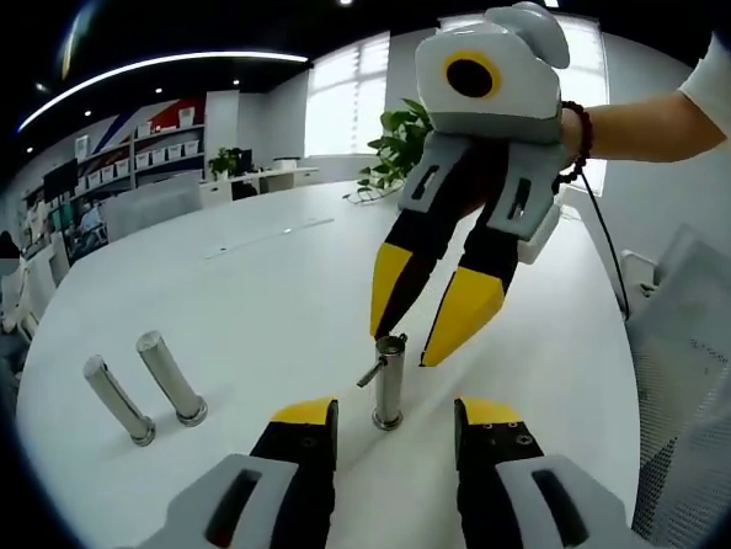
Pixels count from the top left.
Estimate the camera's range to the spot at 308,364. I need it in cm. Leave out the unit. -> 18.6
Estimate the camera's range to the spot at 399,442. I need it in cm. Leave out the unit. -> 12.7
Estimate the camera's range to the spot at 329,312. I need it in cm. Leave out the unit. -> 25.0
